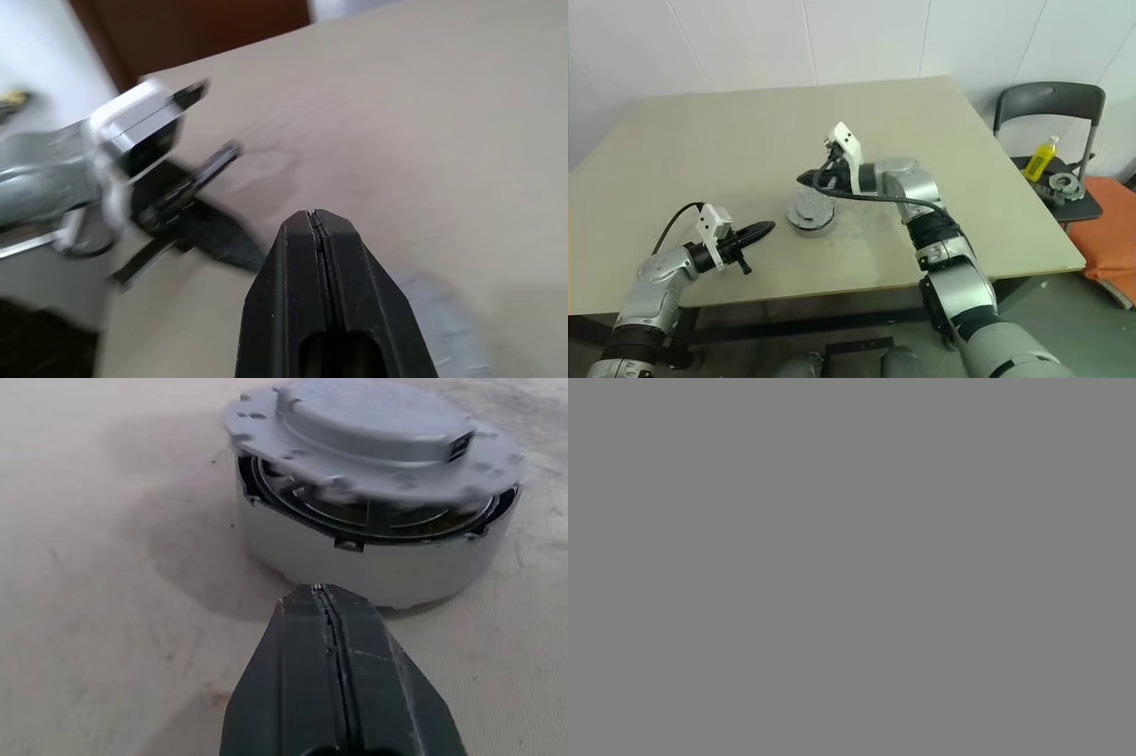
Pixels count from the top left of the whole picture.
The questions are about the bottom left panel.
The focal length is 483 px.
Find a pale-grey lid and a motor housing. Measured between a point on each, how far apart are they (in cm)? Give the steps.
Pale-grey lid: pixel (372, 426), depth ≈ 11.2 cm
Motor housing: pixel (372, 559), depth ≈ 11.1 cm
Difference across the image ≈ 3.1 cm
Depth difference = 11.2 - 11.1 = 0.1 cm
Straight-line distance = sqrt(difference across the image^2 + depth difference^2) = sqrt(3.1^2 + 0.1^2) = 3.1 cm
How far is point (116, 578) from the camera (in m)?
0.129
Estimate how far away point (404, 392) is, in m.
0.135
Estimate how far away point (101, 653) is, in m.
0.111
